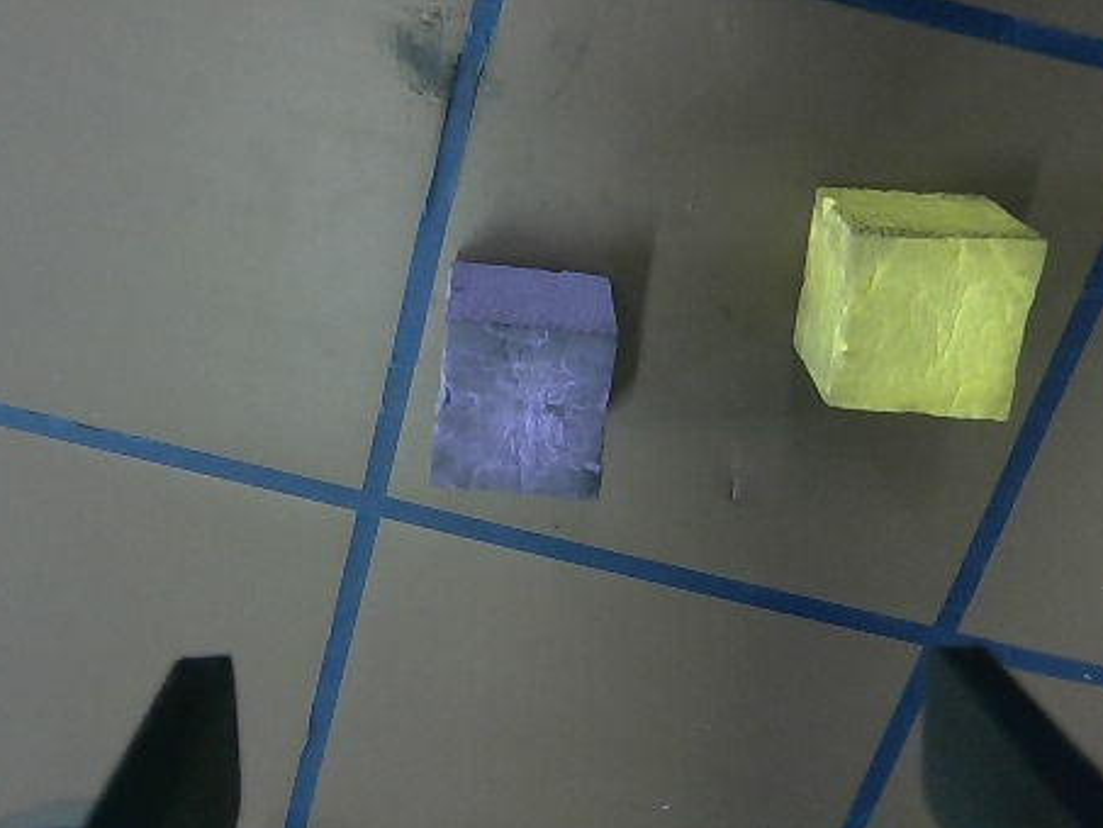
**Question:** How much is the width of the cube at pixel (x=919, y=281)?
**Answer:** 7.3cm

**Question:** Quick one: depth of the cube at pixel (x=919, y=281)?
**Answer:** 35.4cm

